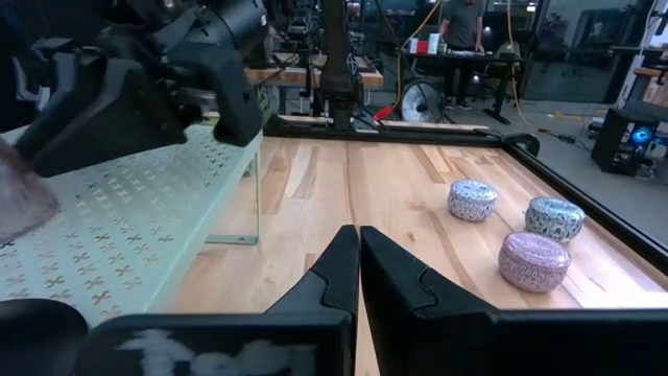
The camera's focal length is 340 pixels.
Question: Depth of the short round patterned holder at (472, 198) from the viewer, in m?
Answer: Maybe 0.45 m.

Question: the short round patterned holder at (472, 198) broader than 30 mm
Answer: yes

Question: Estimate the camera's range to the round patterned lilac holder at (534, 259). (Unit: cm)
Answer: 33 cm or so.

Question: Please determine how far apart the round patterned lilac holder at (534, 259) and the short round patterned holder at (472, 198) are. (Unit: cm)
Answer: It comes to 13 cm.

